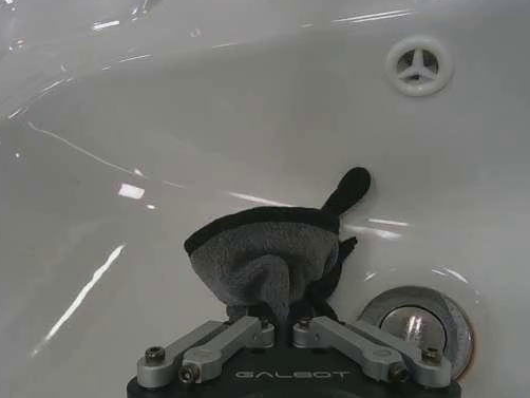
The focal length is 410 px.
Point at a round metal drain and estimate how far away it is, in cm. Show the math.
Position in the image: (418, 65)
Opposite edges: (405, 39), (432, 92)
Size in the image = sqrt((432 - 405)**2 + (92 - 39)**2) = 59 px
Physical size ~ 2.8 cm
Depth = focal length * physical size / size in the image = 410 * 2.8 / 59 = 19.5 cm
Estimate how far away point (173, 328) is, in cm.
26.6
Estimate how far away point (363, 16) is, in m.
0.196
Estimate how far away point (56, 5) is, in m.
0.320
